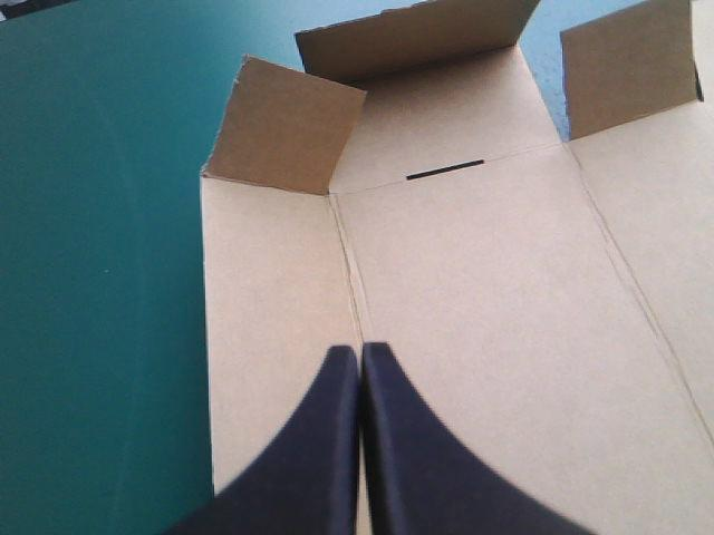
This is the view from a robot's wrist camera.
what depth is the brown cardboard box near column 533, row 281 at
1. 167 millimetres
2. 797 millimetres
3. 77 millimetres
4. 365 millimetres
4. 365 millimetres
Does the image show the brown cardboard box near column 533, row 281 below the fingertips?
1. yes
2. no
2. no
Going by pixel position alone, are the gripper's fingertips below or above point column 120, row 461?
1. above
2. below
1. above
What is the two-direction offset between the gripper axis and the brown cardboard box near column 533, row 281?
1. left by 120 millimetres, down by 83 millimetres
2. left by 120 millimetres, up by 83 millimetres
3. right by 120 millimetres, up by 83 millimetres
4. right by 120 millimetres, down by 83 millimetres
4. right by 120 millimetres, down by 83 millimetres
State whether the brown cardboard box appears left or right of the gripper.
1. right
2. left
1. right
